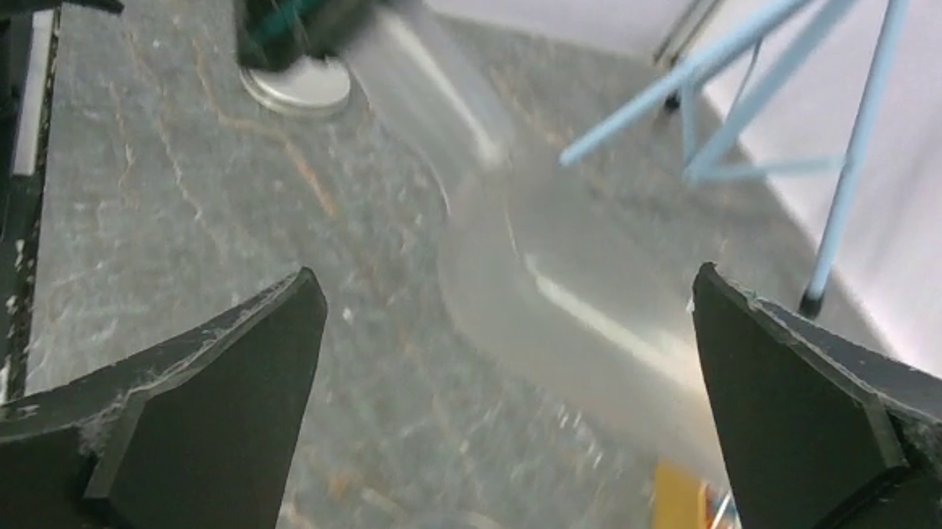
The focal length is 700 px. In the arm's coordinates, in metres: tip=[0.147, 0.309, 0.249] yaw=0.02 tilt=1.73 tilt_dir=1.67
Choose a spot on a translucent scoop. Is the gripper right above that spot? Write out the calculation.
Translucent scoop: at (565, 303)
Where the gripper would land: below the image
Offset right in the image ≈ 0.027 m
Offset up in the image ≈ 0.022 m
Image right, in the arm's axes = (cos(yaw), sin(yaw)) = (cos(0.02), sin(0.02)) = (1.000, 0.020)
Image up, in the arm's axes = (-sin(yaw), cos(yaw)) = (-0.020, 1.000)
Move = offset right · image right + offset up · image up = 0.027 · (1.000, 0.020) + 0.022 · (-0.020, 1.000) = (0.027, 0.023) m
New position = tip + move = (0.147, 0.309) + (0.027, 0.023) = (0.174, 0.332) m
Distance to move = √(0.027² + 0.023²) = 0.035 m
Lined up (within 0.02 m)? 0.035 ≥ 0.02, so no
